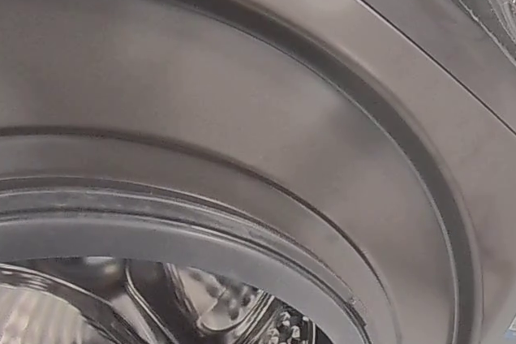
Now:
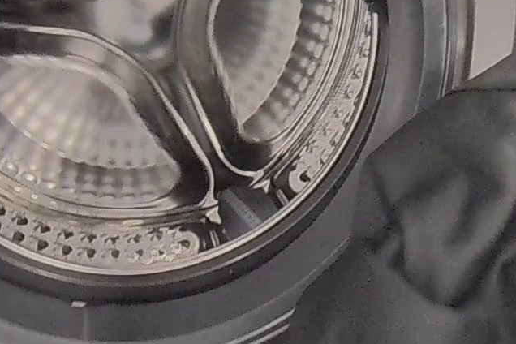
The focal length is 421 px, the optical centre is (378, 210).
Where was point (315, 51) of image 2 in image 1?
hidden
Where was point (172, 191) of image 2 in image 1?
out of view
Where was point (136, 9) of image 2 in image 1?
hidden
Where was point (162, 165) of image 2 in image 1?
out of view
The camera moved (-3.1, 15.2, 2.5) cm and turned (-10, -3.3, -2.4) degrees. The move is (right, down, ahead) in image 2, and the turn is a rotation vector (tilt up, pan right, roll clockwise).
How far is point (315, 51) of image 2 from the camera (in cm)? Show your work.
Match in image 1: hidden, so can't triangulate
Depth by eye ≈ 50.3 cm
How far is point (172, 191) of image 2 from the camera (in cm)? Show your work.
Match in image 1: out of view, so can't triangulate
Depth by eye ≈ 49.0 cm
